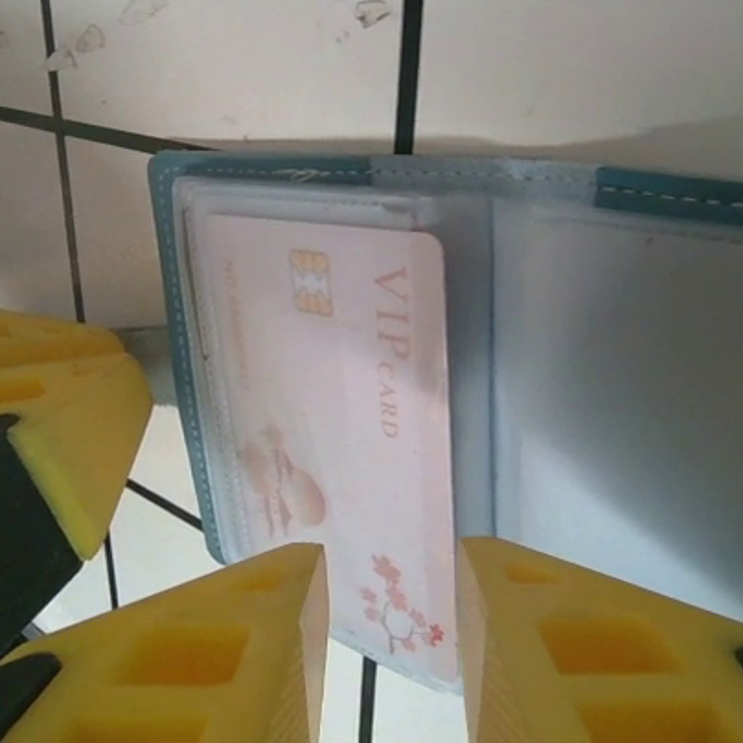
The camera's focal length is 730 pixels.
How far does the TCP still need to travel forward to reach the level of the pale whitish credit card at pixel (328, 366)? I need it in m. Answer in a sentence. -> The pale whitish credit card at pixel (328, 366) lies ahead of the gripper tips, along the gripper axis, by 0.045 m.
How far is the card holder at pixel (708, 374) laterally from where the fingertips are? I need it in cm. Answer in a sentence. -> The sideways correction needed to align the end effector with the card holder at pixel (708, 374) is 4.6 cm to the right.
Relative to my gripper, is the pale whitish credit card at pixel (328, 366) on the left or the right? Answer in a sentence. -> To line up with the pale whitish credit card at pixel (328, 366), the gripper must shift left.
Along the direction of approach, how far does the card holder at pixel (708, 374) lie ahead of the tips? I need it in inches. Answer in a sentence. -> To be level with the card holder at pixel (708, 374), the gripper must still advance 0.9 in.
